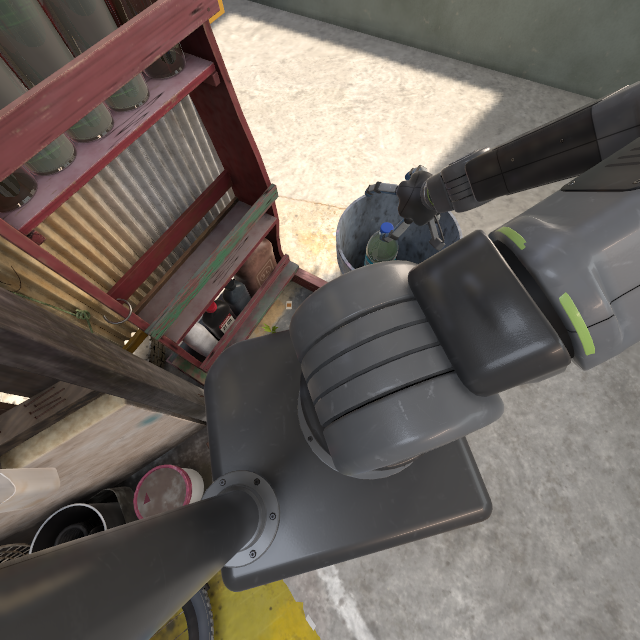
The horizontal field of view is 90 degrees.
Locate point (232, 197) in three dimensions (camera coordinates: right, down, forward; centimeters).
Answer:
(-32.0, -44.8, 117.4)

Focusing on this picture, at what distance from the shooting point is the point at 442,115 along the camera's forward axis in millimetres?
1830

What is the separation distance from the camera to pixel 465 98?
188.1 cm

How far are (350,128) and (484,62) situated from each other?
98.3cm

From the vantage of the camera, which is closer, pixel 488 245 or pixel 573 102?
pixel 488 245

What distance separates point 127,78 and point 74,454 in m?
0.806

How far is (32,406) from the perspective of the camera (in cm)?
66.5

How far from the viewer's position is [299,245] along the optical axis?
1.511 m

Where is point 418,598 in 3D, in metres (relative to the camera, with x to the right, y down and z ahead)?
(0.300, 0.847, 0.977)

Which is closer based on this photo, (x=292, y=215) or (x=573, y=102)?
(x=292, y=215)

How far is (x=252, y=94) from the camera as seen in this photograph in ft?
6.467

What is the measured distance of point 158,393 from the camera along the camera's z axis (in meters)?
0.754

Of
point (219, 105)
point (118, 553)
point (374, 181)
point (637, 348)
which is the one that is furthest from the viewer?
point (374, 181)

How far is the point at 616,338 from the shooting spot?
156mm

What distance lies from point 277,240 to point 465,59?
74.61 inches

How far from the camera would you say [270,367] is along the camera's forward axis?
0.412 m

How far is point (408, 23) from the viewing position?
6.598 ft

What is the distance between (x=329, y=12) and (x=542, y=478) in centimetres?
294.4

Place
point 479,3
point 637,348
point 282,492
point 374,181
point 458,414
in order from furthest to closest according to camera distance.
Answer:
1. point 479,3
2. point 374,181
3. point 637,348
4. point 282,492
5. point 458,414

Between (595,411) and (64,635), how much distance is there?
1542 millimetres

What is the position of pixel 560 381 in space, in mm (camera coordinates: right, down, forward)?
(911, 233, 1217)
